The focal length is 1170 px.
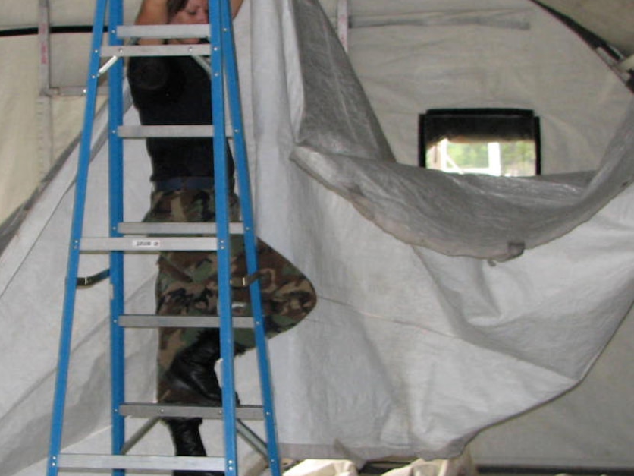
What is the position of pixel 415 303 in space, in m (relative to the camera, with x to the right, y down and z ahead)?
(0.28, 0.19, 3.49)

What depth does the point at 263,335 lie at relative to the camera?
3150 millimetres

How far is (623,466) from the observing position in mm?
5922

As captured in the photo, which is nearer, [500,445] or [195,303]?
[195,303]

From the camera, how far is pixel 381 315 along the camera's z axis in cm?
353

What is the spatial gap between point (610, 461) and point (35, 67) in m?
3.51

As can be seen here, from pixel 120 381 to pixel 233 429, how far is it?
2.06 ft

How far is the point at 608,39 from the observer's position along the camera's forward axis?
5601 millimetres

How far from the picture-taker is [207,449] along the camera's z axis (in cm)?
368

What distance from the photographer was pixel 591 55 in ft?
19.3

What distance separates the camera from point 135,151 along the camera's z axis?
3.69 m

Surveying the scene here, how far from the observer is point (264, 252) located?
342 centimetres

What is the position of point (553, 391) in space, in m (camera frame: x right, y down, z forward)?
(0.67, 0.44, 3.42)

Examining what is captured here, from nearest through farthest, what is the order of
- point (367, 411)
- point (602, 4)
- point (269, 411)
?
point (269, 411) → point (367, 411) → point (602, 4)

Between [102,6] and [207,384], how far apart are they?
1047 millimetres

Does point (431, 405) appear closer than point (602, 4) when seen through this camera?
Yes

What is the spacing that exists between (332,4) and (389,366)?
2817 millimetres

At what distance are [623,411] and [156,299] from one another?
10.7ft

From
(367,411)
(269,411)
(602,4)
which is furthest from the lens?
(602,4)

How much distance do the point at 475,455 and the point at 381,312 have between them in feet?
8.63

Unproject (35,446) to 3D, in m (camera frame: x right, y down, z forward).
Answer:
(-0.89, 0.66, 3.62)

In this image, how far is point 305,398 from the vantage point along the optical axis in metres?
3.65

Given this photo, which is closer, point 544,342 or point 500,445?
point 544,342
